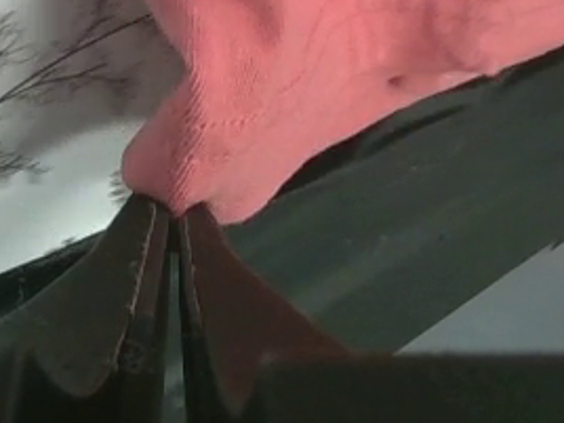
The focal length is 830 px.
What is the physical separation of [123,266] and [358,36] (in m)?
0.114

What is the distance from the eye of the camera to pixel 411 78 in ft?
0.730

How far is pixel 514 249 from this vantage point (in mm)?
401

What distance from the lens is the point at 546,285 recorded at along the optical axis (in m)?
0.473

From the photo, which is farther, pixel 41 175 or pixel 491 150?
pixel 491 150

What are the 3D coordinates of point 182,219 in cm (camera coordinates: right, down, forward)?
(-1.5, 0.1, 12.5)

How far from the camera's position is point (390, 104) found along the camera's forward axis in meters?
0.226

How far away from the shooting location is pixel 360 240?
283mm

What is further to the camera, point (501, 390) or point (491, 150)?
point (491, 150)

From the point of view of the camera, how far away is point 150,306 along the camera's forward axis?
91 millimetres

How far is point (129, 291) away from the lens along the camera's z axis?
0.094 meters

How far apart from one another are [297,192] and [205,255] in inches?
5.18

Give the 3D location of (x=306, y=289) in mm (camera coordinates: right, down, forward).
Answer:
(7, 24, 273)

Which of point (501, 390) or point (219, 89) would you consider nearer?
point (501, 390)

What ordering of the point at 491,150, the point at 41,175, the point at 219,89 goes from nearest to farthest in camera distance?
the point at 219,89 < the point at 41,175 < the point at 491,150

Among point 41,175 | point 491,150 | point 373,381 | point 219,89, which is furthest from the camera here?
point 491,150

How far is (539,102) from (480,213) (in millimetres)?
50

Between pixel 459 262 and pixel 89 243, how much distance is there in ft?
0.696

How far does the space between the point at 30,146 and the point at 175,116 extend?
3.4 centimetres

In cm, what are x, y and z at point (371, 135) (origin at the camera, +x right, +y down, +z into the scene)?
(2.6, -2.3, 25.2)

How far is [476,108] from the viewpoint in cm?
29.4

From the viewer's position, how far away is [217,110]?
5.44 inches

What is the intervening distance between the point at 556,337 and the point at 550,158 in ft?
0.743
